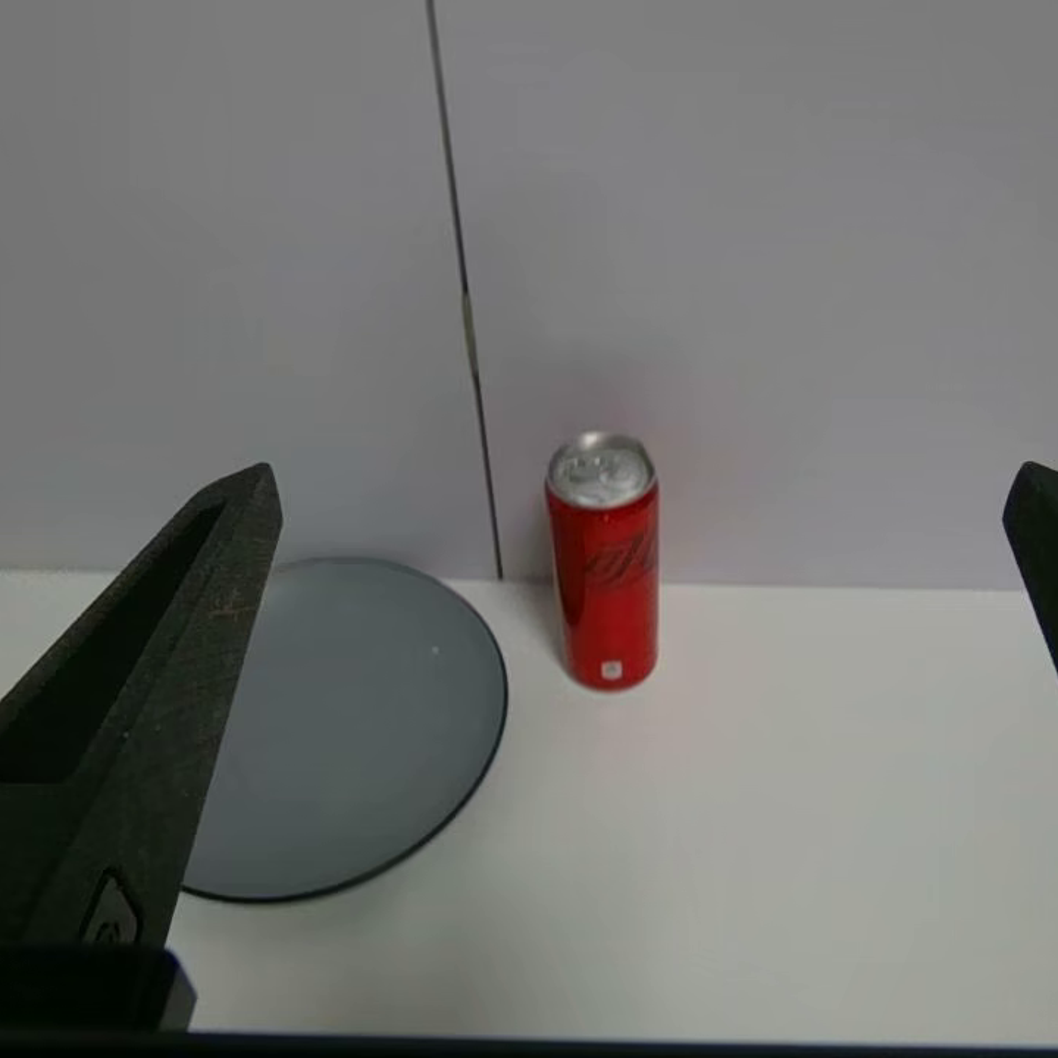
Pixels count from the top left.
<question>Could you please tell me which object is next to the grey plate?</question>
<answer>A red drink can.</answer>
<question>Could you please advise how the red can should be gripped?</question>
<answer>Gently around its sides, without crushing it.</answer>
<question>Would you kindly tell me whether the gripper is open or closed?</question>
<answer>The gripper is open, with its two fingers spread wide apart.</answer>
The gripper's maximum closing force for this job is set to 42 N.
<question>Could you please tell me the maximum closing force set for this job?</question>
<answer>42 N</answer>
<question>Need depth of the plate at (357, 720) from the camera. In centimeters, please.</question>
<answer>55.1</answer>
<question>Could you tell me the width of the can at (604, 562) in centimeters?</question>
<answer>5.5</answer>
